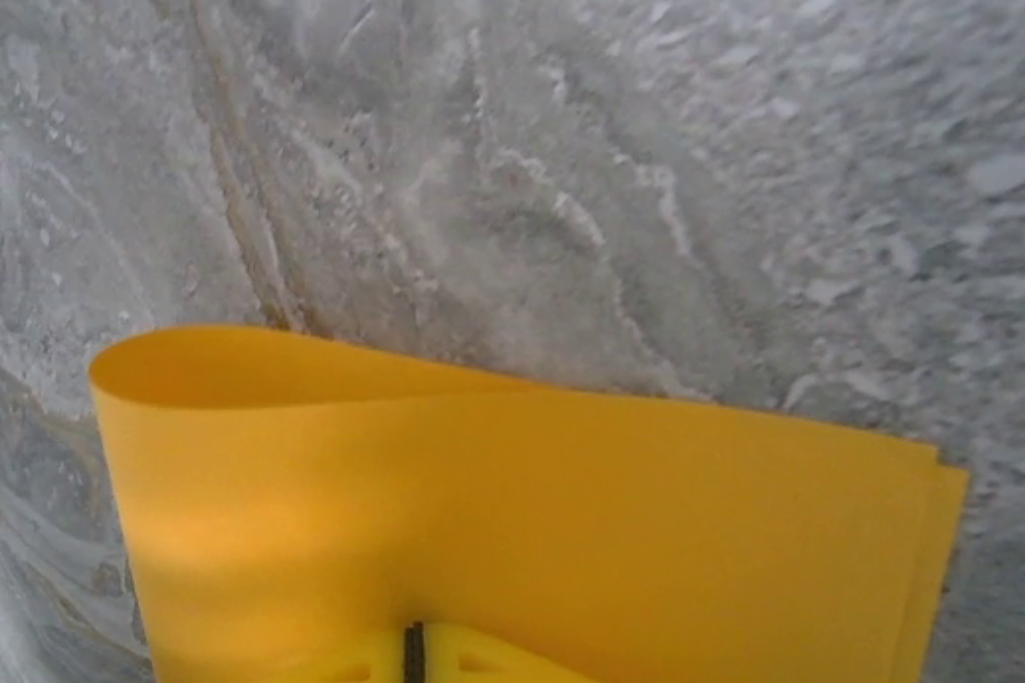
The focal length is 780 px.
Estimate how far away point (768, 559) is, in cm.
6.9
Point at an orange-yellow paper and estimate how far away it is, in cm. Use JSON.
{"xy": [727, 563], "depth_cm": 7.2}
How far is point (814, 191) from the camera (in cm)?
6.1
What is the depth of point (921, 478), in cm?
6.1
